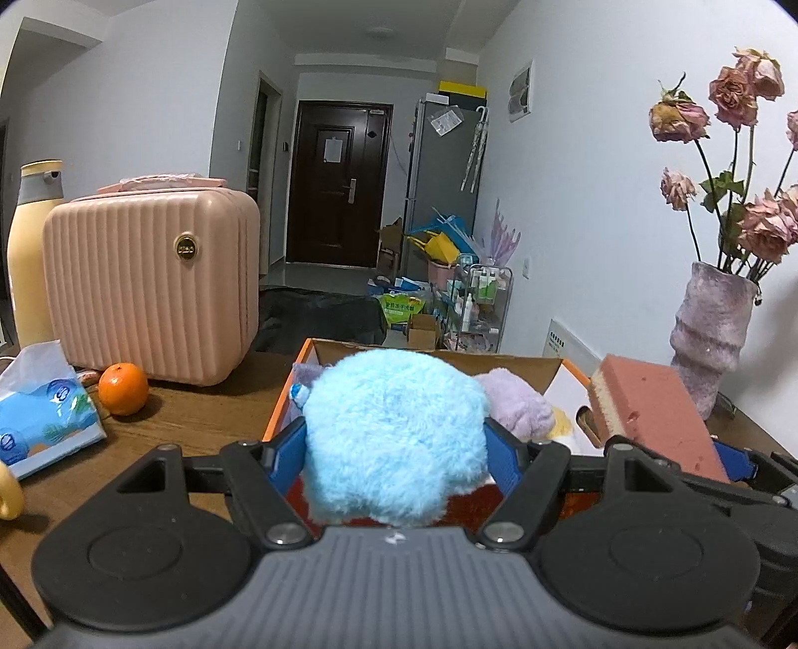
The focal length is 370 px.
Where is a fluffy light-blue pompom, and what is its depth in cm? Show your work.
Position in the image: (394, 420)
Opposite edges: (307, 434), (485, 440)
Apparent span = sqrt((485 - 307)**2 + (440 - 434)**2) = 178 px
Real span ~ 6.7 cm
Depth = focal length * real span / apparent span = 370 * 6.7 / 178 = 13.9 cm
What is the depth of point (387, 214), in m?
4.475
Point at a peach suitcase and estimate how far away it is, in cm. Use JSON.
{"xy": [150, 275], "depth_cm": 34.3}
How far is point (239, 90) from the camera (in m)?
2.270
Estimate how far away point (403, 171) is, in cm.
427.3
